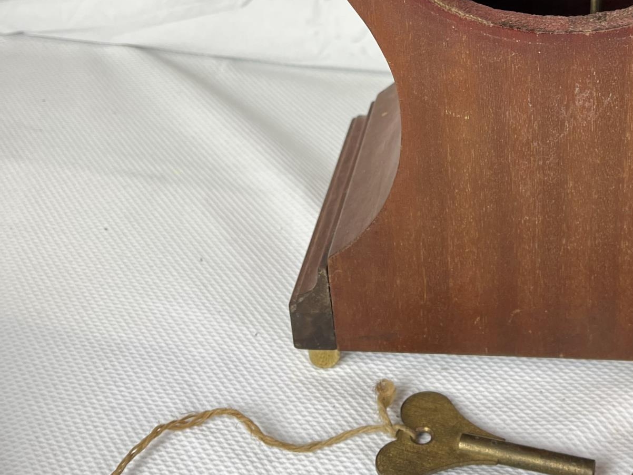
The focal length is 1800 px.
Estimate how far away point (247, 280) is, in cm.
61.2
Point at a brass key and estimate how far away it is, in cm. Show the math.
Pixel: (461, 446)
Endpoints: (385, 446), (595, 467)
Size in the image = √((595 − 385)² + (467 − 446)²) = 211 px
True size ≈ 6.4 cm
Distance = focal length × true size / size in the image = 1800 × 6.4 / 211 = 54.6 cm
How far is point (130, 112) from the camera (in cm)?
70.7
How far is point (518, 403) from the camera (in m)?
0.564
